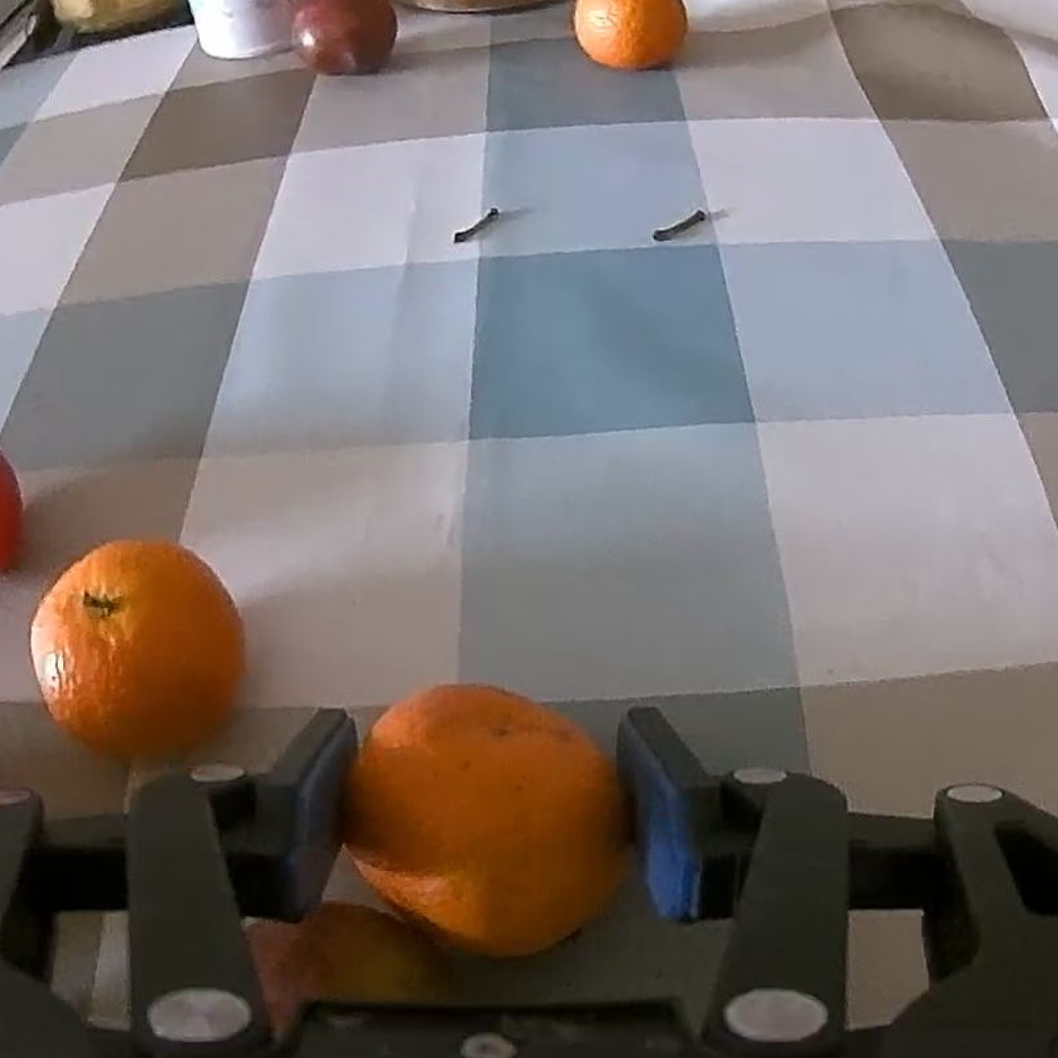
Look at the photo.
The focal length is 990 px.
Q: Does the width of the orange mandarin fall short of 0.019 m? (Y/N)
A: N
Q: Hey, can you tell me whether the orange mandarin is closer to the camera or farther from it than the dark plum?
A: closer
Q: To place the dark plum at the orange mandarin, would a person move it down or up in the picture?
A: down
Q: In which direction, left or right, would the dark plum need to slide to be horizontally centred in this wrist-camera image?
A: right
